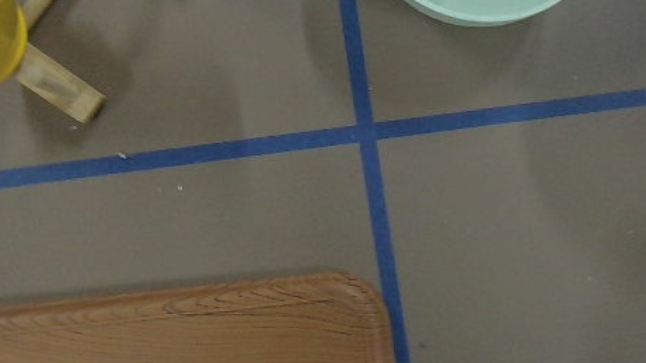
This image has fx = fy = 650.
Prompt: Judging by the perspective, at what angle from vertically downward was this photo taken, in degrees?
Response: 6 degrees

